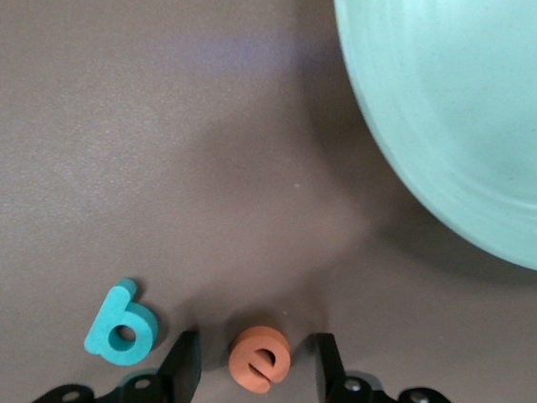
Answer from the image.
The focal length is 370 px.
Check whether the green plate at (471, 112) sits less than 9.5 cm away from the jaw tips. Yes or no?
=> no
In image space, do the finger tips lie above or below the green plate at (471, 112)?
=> below
